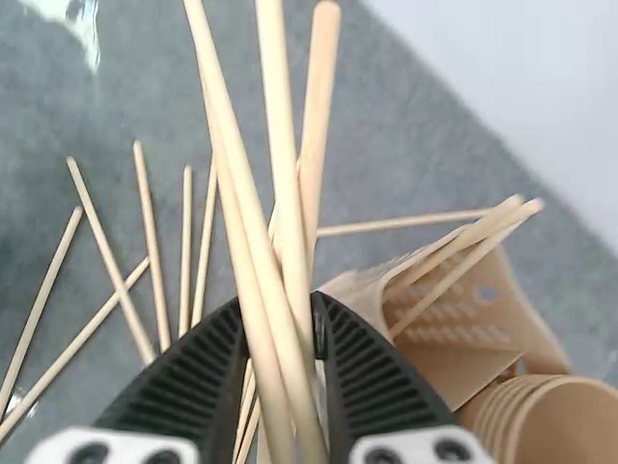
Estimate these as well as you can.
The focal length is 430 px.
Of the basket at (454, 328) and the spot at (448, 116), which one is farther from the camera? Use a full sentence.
Between the spot at (448, 116) and the basket at (454, 328), the more distant from the lens is the spot at (448, 116).
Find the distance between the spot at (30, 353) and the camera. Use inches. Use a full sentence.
Looking through the camera, the spot at (30, 353) is about 11.2 inches away.
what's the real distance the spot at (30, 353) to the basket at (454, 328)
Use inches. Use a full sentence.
The segment joining the spot at (30, 353) and the basket at (454, 328) has a length of 10.8 inches.
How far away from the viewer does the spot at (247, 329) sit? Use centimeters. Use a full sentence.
Seen from the camera, the spot at (247, 329) lies at a depth of 11.2 centimeters.
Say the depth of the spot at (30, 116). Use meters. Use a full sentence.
From where the picture was taken, the spot at (30, 116) is about 0.318 meters away.
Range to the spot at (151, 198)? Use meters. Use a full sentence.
Seen from the camera, the spot at (151, 198) lies at a depth of 0.330 meters.
